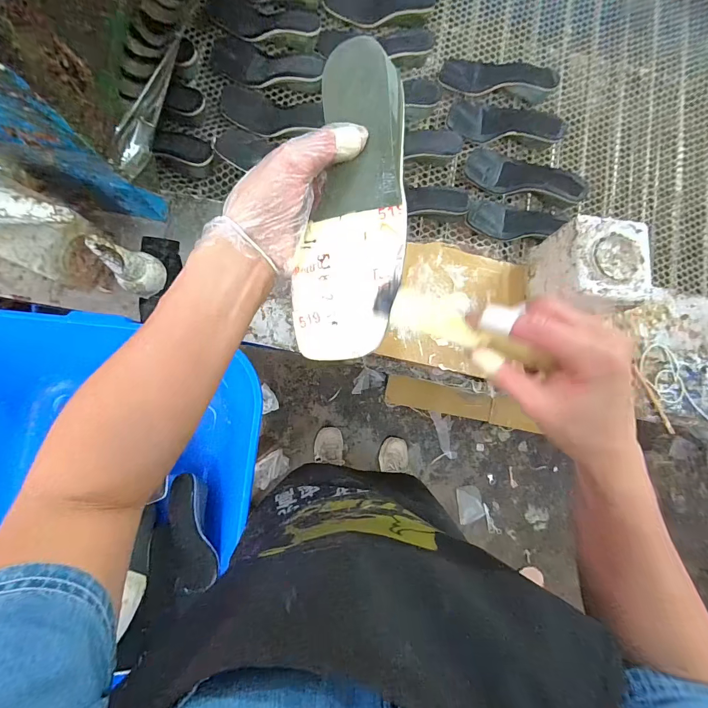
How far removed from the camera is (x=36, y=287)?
60.5 centimetres

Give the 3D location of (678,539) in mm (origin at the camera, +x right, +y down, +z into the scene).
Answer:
(1289, 738, 1418)

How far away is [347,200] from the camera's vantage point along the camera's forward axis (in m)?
0.24

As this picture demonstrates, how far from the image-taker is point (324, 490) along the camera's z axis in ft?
1.69

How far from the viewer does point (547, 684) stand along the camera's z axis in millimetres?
170

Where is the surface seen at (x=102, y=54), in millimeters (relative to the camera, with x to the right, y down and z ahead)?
(-291, -346, 412)

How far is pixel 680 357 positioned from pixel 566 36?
2.261 ft

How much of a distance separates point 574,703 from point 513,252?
25.42 inches

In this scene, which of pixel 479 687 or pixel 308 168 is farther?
pixel 308 168

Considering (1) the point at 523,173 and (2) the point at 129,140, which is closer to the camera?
(2) the point at 129,140

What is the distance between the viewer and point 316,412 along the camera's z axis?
1313 mm

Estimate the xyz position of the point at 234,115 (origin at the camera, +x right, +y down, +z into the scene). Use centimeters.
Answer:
(-23.0, -45.9, 68.6)

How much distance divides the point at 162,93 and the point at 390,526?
648mm

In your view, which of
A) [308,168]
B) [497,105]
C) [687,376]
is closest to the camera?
[308,168]

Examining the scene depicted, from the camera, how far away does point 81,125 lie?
40.4cm

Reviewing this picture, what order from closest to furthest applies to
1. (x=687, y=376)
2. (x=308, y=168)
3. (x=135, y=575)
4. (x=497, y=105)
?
(x=308, y=168) < (x=135, y=575) < (x=687, y=376) < (x=497, y=105)

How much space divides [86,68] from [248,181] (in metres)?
0.34

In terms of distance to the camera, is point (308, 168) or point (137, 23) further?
point (137, 23)

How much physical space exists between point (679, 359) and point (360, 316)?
70.9 cm

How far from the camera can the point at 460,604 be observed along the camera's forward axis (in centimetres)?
20.5

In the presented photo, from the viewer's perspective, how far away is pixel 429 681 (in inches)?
6.62

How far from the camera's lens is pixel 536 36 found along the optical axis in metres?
0.74

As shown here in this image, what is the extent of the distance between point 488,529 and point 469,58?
1367mm
